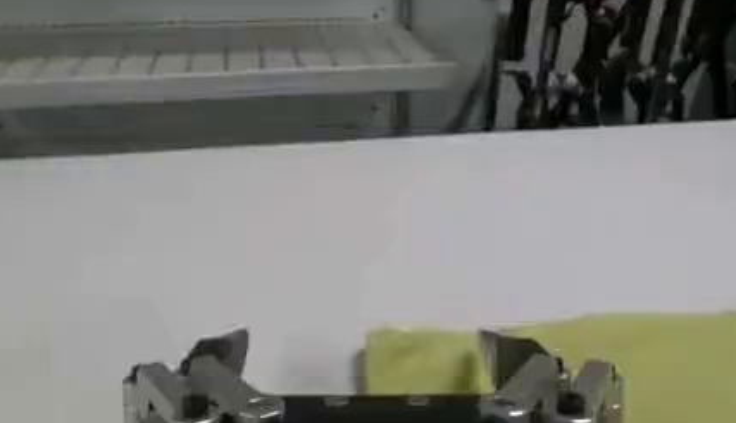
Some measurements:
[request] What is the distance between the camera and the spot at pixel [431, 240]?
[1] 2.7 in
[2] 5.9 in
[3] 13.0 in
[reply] 3
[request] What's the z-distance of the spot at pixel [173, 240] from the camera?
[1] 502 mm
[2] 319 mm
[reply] 2
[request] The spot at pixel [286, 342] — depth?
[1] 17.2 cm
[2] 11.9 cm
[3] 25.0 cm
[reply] 3
